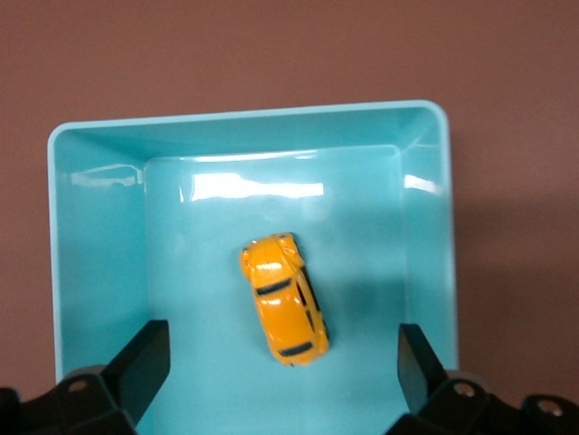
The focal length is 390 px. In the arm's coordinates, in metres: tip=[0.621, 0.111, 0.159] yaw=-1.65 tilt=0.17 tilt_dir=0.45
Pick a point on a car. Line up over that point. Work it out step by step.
Car: pixel (282, 297)
Spot straight below the gripper: (312, 286)
Offset right in the image ~ -0.021 m
Offset up in the image ~ -0.005 m
Image right, in the arm's axes = (cos(yaw), sin(yaw)) = (cos(-1.65), sin(-1.65)) = (-0.079, -0.997)
Image up, in the arm's axes = (-sin(yaw), cos(yaw)) = (0.997, -0.079)
Move = offset right * image right + offset up * image up = -0.021 * (-0.079, -0.997) + (-0.005) * (0.997, -0.079) = (-0.003, 0.021) m
Target = tip + move = (0.621, 0.111) + (-0.003, 0.021) = (0.618, 0.132) m
Length of the move = sqrt((-0.003)**2 + 0.021**2) = 0.021 m
Lined up before the move (within 0.02 m)? 0.021 >= 0.02, so no
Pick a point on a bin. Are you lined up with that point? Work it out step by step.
Bin: pixel (54, 255)
Spot straight below the gripper: (312, 286)
Offset right in the image ~ -0.155 m
Offset up in the image ~ 0.033 m
Image right, in the arm's axes = (cos(yaw), sin(yaw)) = (cos(-1.65), sin(-1.65)) = (-0.079, -0.997)
Image up, in the arm's axes = (-sin(yaw), cos(yaw)) = (0.997, -0.079)
Move = offset right * image right + offset up * image up = -0.155 * (-0.079, -0.997) + 0.033 * (0.997, -0.079) = (0.045, 0.152) m
Target = tip + move = (0.621, 0.111) + (0.045, 0.152) = (0.666, 0.263) m
Length of the move = sqrt(0.045**2 + 0.152**2) = 0.159 m
Lined up (within 0.02 m)? 0.159 >= 0.02, so no
